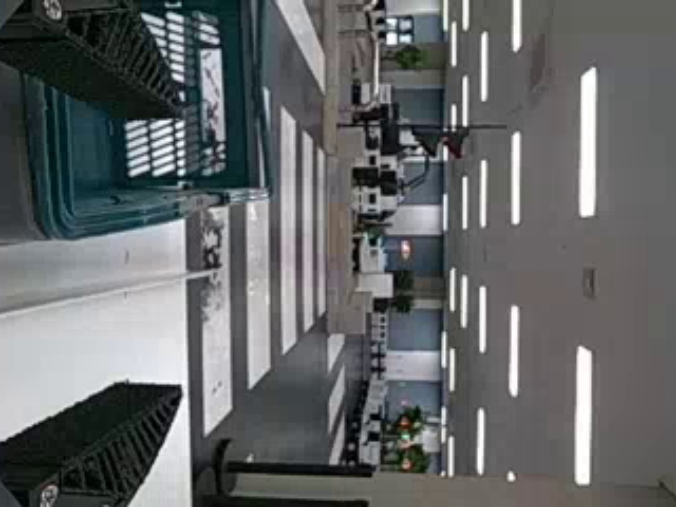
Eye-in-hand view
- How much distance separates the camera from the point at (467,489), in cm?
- Roughly 280.6 centimetres
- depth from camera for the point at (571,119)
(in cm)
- Roughly 431.8 centimetres
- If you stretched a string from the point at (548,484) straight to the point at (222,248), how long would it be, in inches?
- Roughly 98.4 inches
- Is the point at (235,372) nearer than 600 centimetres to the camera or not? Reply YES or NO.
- YES
